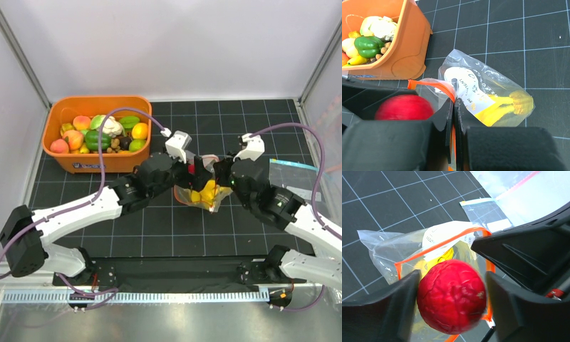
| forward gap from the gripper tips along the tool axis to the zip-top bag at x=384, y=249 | 15.4 centimeters |
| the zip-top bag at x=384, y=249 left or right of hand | left |
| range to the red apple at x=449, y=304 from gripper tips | 4.8 centimeters |
